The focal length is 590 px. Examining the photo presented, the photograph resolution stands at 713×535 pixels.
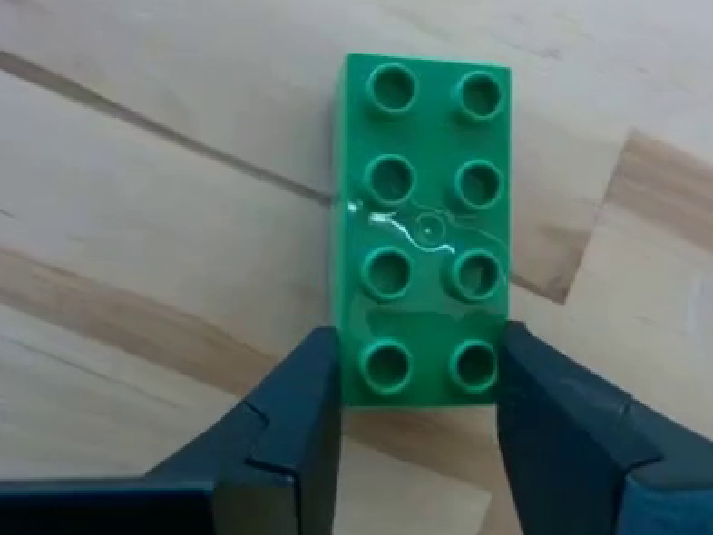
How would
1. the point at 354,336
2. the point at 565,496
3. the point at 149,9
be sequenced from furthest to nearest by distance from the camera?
the point at 149,9 > the point at 354,336 > the point at 565,496

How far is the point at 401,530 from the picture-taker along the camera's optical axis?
124 mm

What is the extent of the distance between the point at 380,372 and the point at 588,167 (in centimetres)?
6.7

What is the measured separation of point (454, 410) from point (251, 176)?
65 mm

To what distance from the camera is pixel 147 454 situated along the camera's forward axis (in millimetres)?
121

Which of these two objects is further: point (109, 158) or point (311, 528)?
point (109, 158)

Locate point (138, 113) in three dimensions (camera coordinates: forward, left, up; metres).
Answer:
(0.122, 0.045, 0.032)

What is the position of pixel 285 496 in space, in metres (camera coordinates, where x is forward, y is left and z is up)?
(0.061, 0.007, -0.023)

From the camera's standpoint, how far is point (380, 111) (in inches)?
4.01

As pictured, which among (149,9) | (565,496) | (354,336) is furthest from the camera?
(149,9)

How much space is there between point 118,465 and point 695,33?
156 millimetres

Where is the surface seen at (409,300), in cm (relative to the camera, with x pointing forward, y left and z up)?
(10.3, -0.9, -0.6)

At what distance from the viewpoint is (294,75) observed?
0.124m

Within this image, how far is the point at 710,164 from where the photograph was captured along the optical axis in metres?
0.130

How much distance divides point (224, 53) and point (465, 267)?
0.221ft

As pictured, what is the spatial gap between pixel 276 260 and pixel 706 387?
0.099m

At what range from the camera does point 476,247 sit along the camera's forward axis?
0.105 metres

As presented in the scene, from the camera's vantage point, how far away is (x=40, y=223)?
12.1 cm

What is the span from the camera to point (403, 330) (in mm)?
103

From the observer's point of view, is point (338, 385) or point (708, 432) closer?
point (338, 385)

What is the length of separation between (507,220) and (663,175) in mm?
49

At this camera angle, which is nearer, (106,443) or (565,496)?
(565,496)

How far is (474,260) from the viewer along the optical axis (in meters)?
0.104
